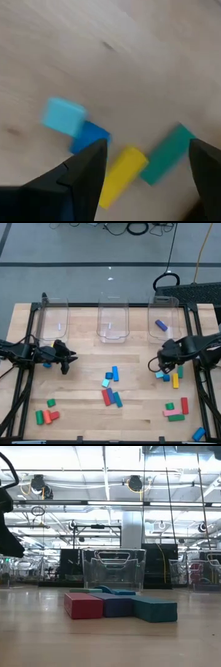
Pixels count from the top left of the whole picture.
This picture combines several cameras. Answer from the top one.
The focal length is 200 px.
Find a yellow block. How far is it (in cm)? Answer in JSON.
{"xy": [118, 173], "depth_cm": 21.8}
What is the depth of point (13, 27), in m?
0.181
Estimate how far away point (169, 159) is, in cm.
22.7
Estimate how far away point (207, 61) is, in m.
0.206
